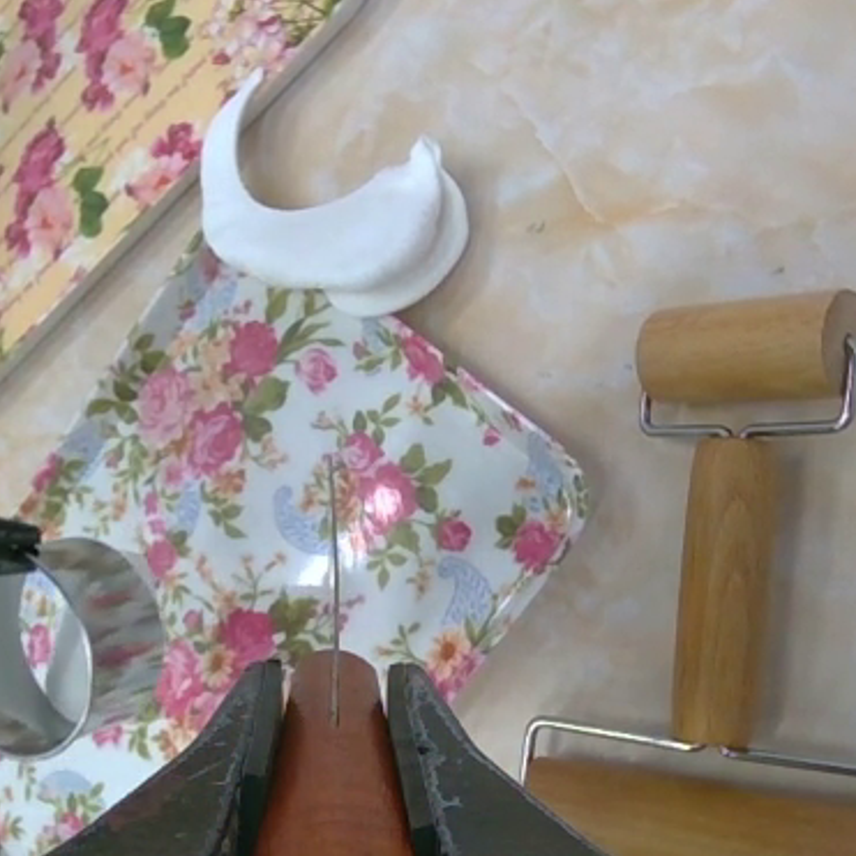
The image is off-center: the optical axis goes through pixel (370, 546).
Question: Hey, could you tell me where the brown wooden handle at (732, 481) sits relative to the gripper camera? Give me x, y, z in m, with the axes defined as x right, y down, z forward.
Answer: [0.105, -0.019, 0.290]

Question: Hey, could you tell me where the small wooden roller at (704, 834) sits relative to the gripper camera? Give me x, y, z in m, with the axes defined as x right, y down, z forward.
Answer: [0.096, 0.082, 0.285]

